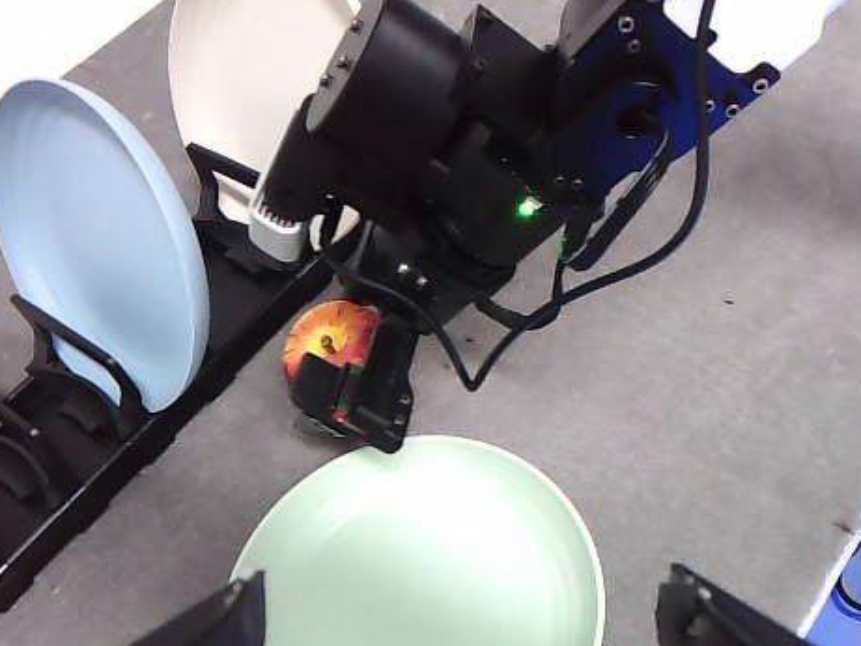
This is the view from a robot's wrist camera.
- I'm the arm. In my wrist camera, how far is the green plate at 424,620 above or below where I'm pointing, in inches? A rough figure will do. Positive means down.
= 7
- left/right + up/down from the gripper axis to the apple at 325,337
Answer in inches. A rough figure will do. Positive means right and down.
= [-3, 2]
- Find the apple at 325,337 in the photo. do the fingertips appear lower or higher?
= lower
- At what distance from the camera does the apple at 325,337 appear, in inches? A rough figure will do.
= 19
